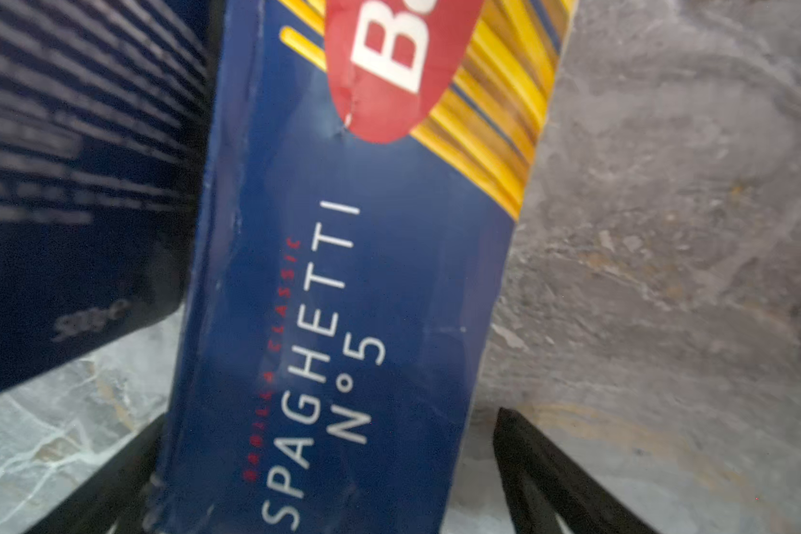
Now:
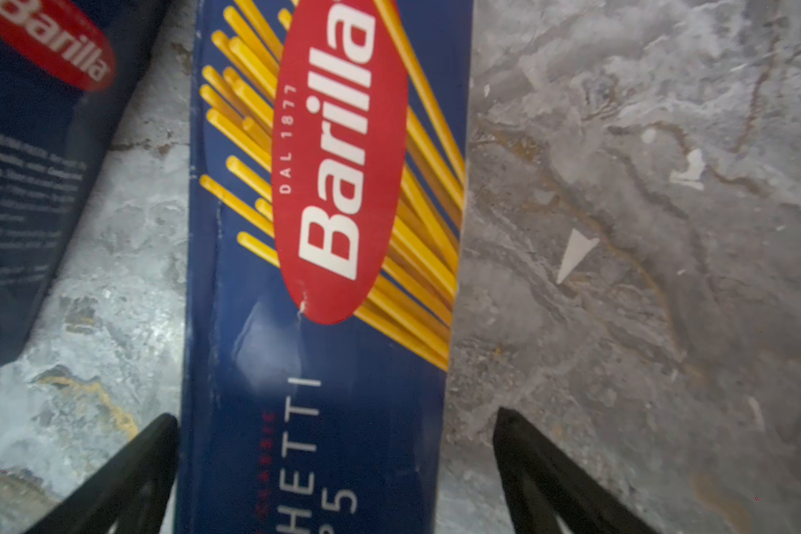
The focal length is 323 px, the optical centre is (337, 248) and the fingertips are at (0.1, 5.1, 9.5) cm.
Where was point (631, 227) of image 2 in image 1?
out of view
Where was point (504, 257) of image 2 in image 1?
[730, 69]
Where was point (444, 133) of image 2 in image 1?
out of view
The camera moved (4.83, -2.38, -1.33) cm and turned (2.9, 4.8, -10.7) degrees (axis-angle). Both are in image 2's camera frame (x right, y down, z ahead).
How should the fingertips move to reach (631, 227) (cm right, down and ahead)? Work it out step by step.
Match in image 1: out of view, so can't triangulate
Depth by eye ≈ 11.3 cm
Right of the camera = (x − centre x) × depth ÷ focal length = (631 − 337) × 11.3 ÷ 323 = 10.3 cm
Down from the camera = (y − centre y) × depth ÷ focal length = (227 − 248) × 11.3 ÷ 323 = -0.7 cm
Offset = (right, down, depth) − fingertips = (10.3, -0.7, 11.3) − (0.1, 5.1, 9.5) = (10.2, -5.8, 1.8) cm
Would closing now pinch that exact spot? no
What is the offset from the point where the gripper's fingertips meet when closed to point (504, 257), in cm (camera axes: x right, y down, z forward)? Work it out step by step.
Match in image 1: (730, 69)
Lens distortion: small
Corrected for the turn = (730, 69) rotated by (-2.9, -4.8, 10.7) degrees = (684, 169)
Parallax in x = 684 − 504 = 180 px
Pixels from centre = 684 − 337 = 347 px
Depth = (focal length × move right − pixels from centre × move ahead) ÷ parallax = (323 × 4.83 − 347 × (-1.33)) ÷ 180 = (1560.09 − (-461.51)) ÷ 180 = 2021.6 ÷ 180 = 11.2 cm
Right of the camera = (x − centre x) × depth ÷ focal length = (504 − 337) × 11.2 ÷ 323 = 5.8 cm
Down from the camera = (y − centre y) × depth ÷ focal length = (257 − 248) × 11.2 ÷ 323 = 0.3 cm
Offset = (right, down, depth) − fingertips = (5.8, 0.3, 11.2) − (0.1, 5.1, 9.5) = (5.7, -4.8, 1.7) cm
Would closing now pinch that exact spot? no
